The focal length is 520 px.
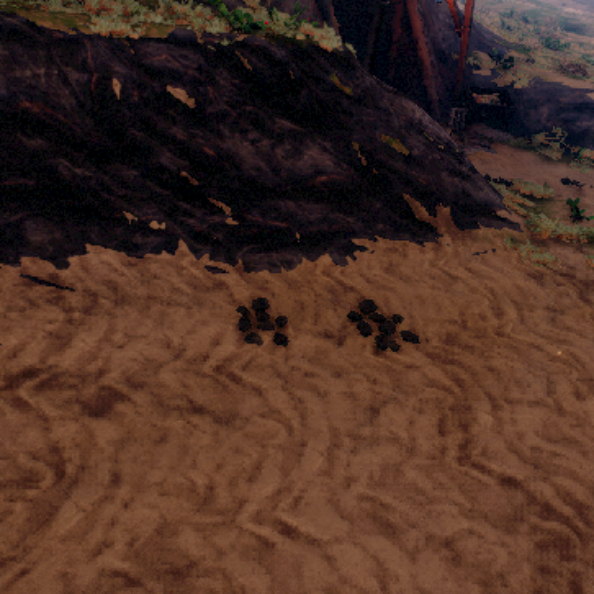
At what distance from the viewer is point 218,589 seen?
2.82 meters

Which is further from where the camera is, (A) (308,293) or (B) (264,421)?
(A) (308,293)

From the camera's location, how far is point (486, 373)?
15.0 ft

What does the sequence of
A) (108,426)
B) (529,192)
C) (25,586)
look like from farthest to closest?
1. (529,192)
2. (108,426)
3. (25,586)

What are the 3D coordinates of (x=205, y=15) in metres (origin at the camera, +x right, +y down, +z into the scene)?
(-1.28, -4.05, 7.44)

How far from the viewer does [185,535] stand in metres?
3.11

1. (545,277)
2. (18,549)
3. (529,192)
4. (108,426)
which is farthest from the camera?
(529,192)

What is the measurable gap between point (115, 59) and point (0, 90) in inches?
51.3

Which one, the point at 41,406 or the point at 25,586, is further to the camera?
the point at 41,406

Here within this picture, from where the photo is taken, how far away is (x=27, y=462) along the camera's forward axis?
352 cm

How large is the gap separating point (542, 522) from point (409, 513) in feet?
2.70

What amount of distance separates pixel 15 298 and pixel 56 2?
15.2ft

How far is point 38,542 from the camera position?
121 inches

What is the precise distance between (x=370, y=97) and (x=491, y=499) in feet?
21.2

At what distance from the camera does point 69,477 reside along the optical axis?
3478 millimetres

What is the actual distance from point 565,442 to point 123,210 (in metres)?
4.57

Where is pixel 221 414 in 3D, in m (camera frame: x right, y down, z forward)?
(-0.50, 0.82, 3.99)

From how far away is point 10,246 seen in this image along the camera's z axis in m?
4.89

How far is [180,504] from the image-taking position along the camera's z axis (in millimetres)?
3300

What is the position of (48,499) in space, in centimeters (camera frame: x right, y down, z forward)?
(-136, 112, 334)

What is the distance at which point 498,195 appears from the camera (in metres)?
9.00

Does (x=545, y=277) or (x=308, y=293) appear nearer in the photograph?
(x=308, y=293)

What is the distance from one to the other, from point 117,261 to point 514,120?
15.6 m
